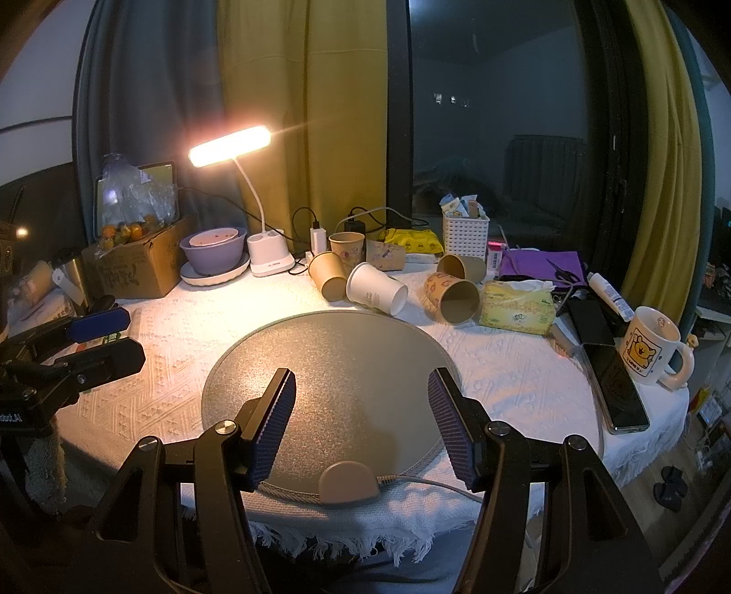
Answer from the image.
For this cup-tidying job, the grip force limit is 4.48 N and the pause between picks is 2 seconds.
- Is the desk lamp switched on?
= Yes, it is on
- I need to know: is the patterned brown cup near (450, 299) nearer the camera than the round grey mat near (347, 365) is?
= no
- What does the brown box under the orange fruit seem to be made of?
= It seems to be made of cardboard.
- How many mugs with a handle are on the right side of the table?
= One
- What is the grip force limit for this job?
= 4.48 N
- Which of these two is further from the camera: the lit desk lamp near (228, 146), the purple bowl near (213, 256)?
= purple bowl
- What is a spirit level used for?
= It is used to check whether a surface is level or upright.
